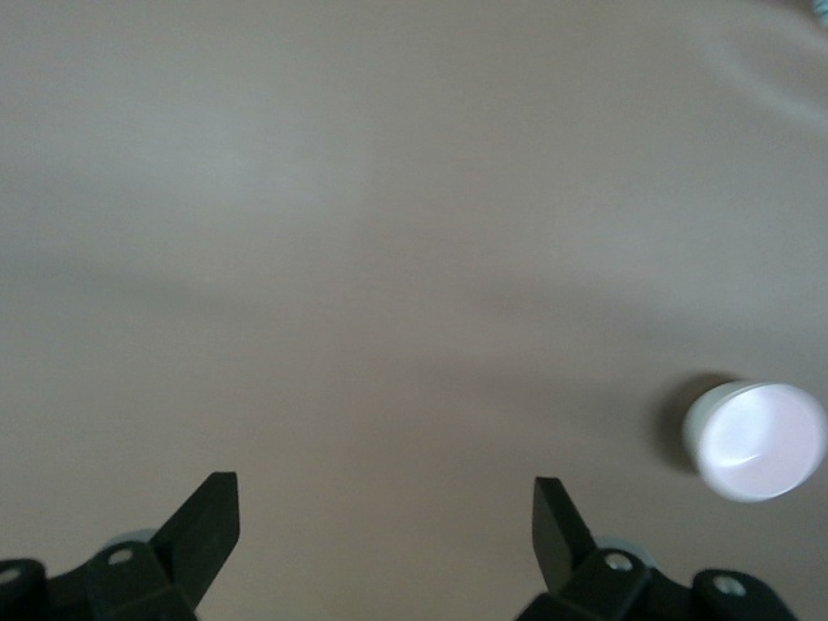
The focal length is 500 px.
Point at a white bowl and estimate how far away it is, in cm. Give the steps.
Position in the image: (754, 436)
Opposite edges: (755, 383), (755, 501)
Size in pixels = 501 - 383 = 118 px
True size ~ 12.1 cm
Distance = focal length * true size / size in pixels = 500 * 12.1 / 118 = 51.3 cm
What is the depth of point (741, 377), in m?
0.529
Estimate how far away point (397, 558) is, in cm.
56.2
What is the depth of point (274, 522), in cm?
55.6
